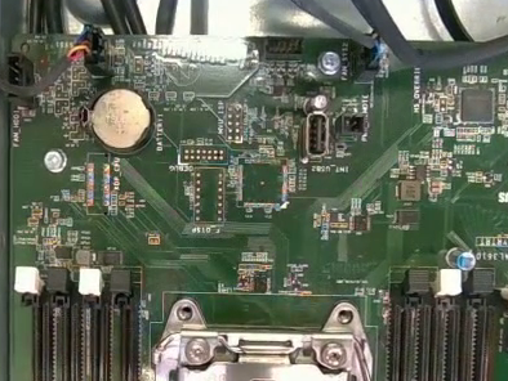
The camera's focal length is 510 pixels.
If you use the chip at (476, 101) as a reference, is the green board at (221, 214) on the left or the right in the photo?

left

The chip won't move. To reach it, does the green board at (221, 214) go up or down in the image?

up

Quick check: is the chip too wide for fingers that open to 3 centimetres? Reply YES or NO.

NO

